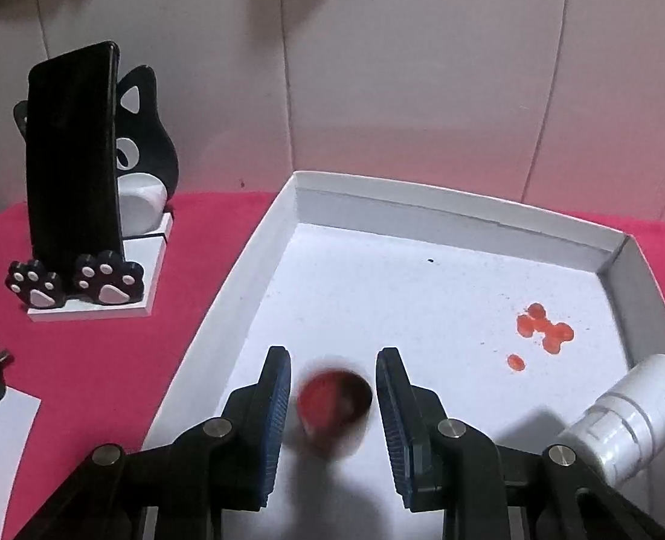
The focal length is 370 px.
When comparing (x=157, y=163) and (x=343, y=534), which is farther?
(x=157, y=163)

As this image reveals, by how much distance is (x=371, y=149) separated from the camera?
0.259m

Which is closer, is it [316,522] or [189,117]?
[316,522]

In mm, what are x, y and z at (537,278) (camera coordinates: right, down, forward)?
(140, 5, 226)

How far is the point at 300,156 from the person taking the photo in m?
0.267

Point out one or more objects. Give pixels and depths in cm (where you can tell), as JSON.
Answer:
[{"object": "small dark red bottle", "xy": [334, 408]}, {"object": "white tray", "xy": [456, 205], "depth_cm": 23.1}, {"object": "cat stand", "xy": [84, 190], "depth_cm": 18.0}]

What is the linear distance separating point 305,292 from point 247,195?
0.370 feet

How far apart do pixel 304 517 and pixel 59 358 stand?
0.169m

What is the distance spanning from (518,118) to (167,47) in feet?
0.834

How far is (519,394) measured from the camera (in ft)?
0.554

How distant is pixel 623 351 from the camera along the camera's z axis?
0.595 ft

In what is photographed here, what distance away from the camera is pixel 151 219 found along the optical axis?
236mm

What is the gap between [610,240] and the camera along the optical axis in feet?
0.694

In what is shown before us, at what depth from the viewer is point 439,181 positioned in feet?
0.903

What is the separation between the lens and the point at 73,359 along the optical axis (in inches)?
7.03

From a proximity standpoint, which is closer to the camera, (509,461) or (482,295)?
(509,461)

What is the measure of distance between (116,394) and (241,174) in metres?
0.186

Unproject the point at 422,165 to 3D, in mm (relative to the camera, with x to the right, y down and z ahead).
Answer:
(67, -78, 266)
